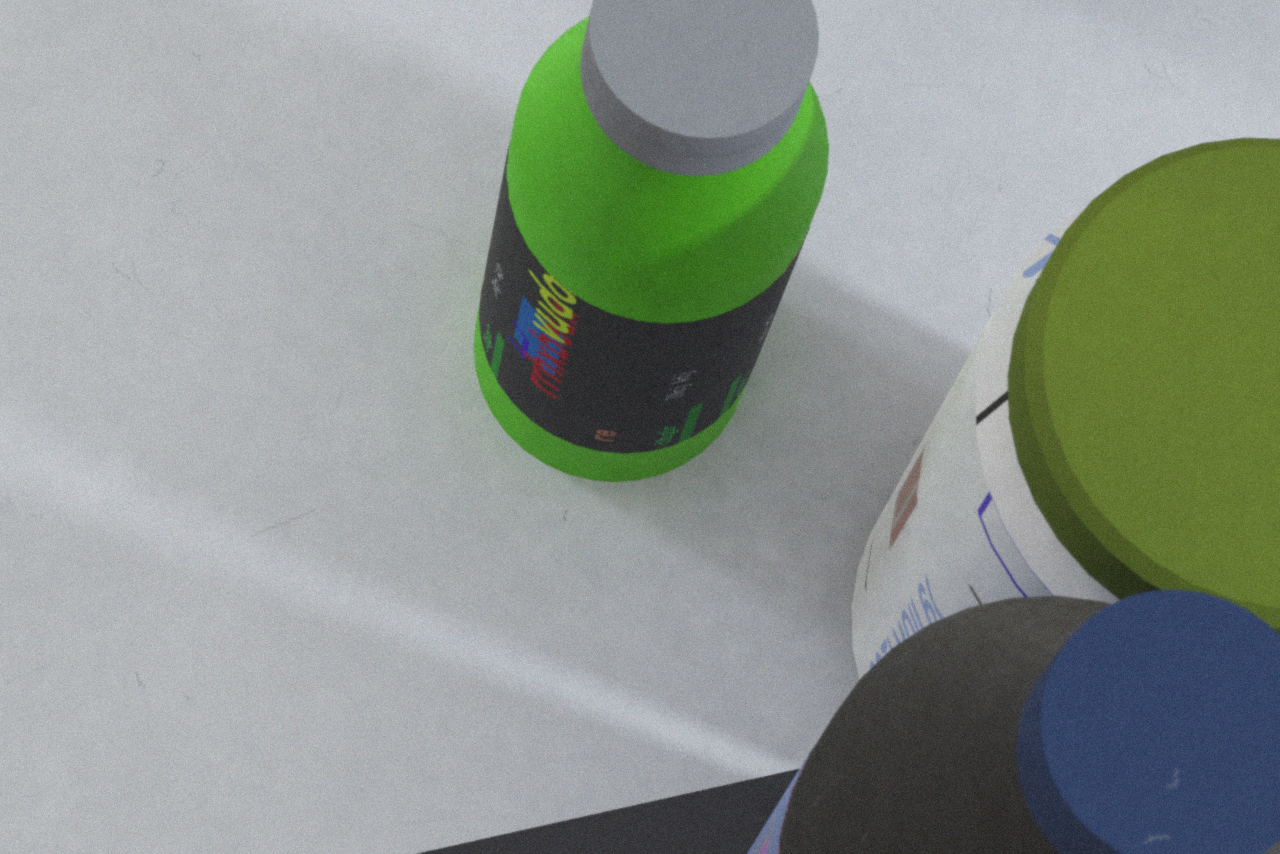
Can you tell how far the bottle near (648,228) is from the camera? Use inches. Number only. 20.5
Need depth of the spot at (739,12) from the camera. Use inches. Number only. 19.8
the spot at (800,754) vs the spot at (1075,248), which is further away spot at (800,754)
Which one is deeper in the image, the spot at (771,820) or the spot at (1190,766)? spot at (771,820)
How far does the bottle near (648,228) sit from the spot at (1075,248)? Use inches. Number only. 2.4
